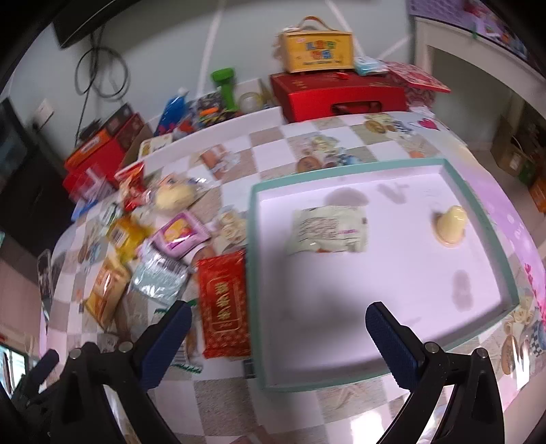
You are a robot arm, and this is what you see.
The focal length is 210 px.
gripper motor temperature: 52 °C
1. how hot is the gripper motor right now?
the gripper motor is at 52 °c.
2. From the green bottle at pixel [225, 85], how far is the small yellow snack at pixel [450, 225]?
65.5 centimetres.
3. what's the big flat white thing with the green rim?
a tray
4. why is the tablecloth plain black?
it isn't, it's light with a floral pattern
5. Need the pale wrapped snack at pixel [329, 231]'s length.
8.5 centimetres.
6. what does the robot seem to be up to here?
it seems to be moving small wrapped snacks between the table and a tray.
